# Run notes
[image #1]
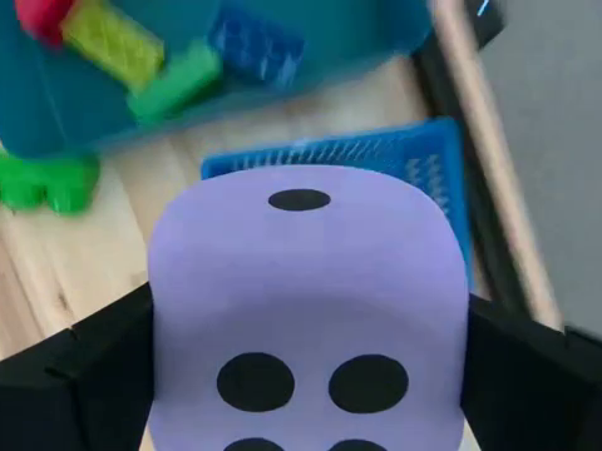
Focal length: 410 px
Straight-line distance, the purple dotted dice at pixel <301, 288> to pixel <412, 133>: 19.9 cm.
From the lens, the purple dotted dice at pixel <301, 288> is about 7.9 cm away.
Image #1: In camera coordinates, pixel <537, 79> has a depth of 121.1 cm.
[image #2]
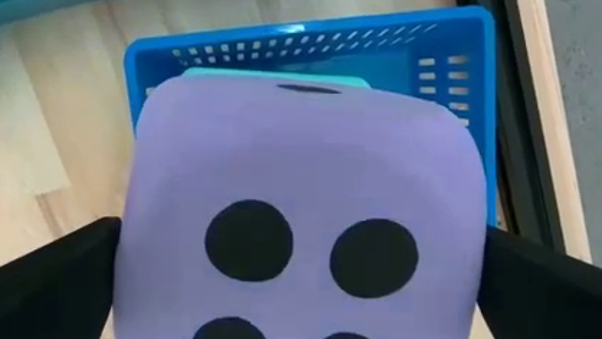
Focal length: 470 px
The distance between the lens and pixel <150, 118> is 9.2 cm.
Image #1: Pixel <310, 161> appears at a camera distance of 25.0 cm.
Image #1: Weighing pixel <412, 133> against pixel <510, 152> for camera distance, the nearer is pixel <412, 133>.
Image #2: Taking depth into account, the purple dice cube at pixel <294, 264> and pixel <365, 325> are 2.0 cm apart.
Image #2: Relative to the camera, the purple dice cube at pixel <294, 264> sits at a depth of 9.3 cm.
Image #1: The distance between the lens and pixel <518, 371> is 7.6 cm.
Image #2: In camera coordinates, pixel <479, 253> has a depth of 9.8 cm.
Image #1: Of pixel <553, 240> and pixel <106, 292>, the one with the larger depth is pixel <553, 240>.
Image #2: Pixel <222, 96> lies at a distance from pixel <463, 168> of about 4.9 cm.
